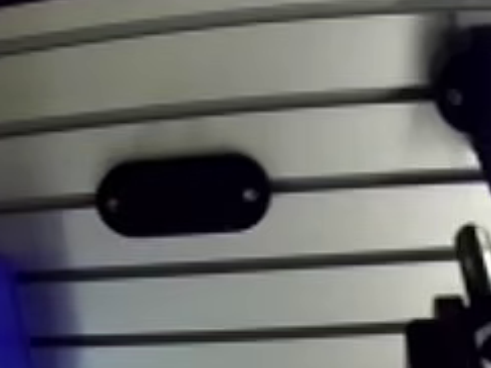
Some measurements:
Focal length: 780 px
Guess the length of the black oval plate at (194, 193). Answer in centimetres. Reply in plain English.
Around 10.4 cm, longest side.
To grasp the black oval plate at (194, 193), what opening width is needed in centimetres? Reply in plain English.
4.3 cm, roughly.
